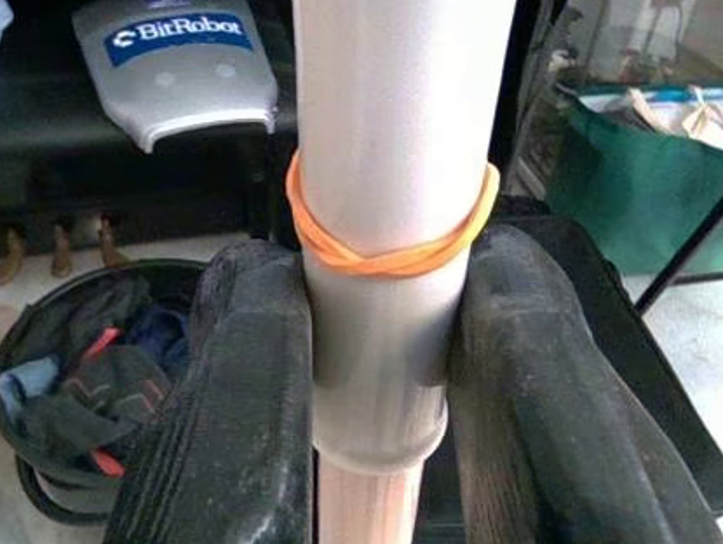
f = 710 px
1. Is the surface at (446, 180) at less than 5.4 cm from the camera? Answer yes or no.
No.
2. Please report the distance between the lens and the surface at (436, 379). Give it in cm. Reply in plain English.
I'd estimate 9.6 cm.
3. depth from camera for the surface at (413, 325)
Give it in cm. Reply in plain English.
It's about 8.4 cm away.
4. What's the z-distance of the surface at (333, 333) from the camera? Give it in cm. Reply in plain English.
8.7 cm, roughly.
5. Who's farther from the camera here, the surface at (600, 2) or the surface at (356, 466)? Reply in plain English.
The surface at (600, 2) lies farther out.
